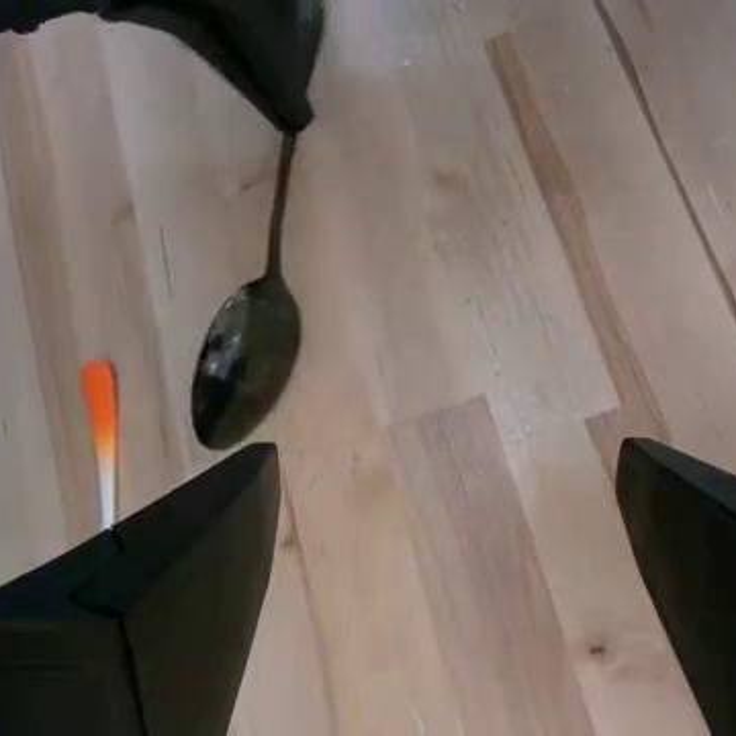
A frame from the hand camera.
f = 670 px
If the spoon @ (x=252, y=338) gets towed away from the middle of the image, which side goes last, right or left?
right
Which way should the camera turn, right or left, for the orange-handled utensil @ (x=99, y=371) to leave the frame before whatever is at the centre of the current view does?
right
From the camera's view, would pushing the spoon @ (x=252, y=338) on its left side make it slide toward the orange-handled utensil @ (x=99, y=371)?
no
